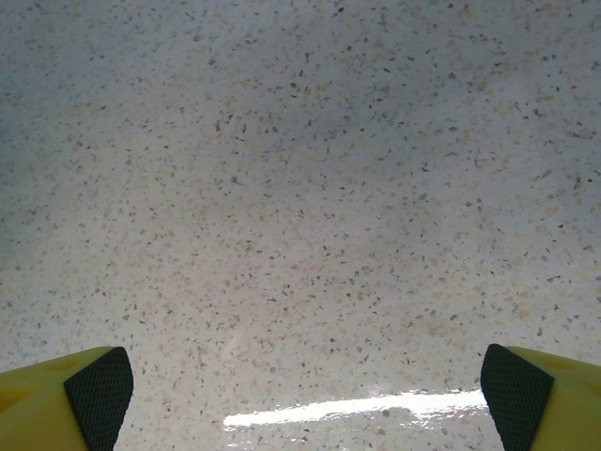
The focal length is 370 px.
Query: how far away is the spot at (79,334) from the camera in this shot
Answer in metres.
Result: 0.236 m
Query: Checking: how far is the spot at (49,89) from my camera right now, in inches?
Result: 9.3 in
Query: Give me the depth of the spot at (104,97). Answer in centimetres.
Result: 22.5 cm
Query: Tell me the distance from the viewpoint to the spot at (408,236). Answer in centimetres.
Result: 17.8 cm
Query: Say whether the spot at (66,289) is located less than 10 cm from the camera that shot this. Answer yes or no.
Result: no
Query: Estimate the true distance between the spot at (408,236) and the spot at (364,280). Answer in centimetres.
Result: 3.1 cm
